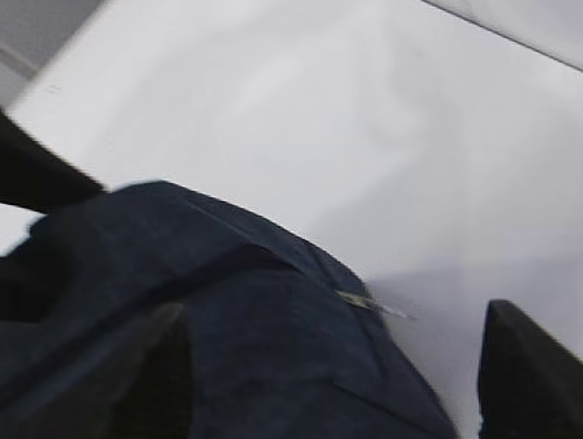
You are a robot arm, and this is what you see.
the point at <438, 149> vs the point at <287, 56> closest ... The point at <438, 149>.
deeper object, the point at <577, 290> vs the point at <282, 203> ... The point at <282, 203>.
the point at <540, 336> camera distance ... 9.9 cm.
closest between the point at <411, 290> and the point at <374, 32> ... The point at <411, 290>.
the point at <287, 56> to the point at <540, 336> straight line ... 46.2 cm.
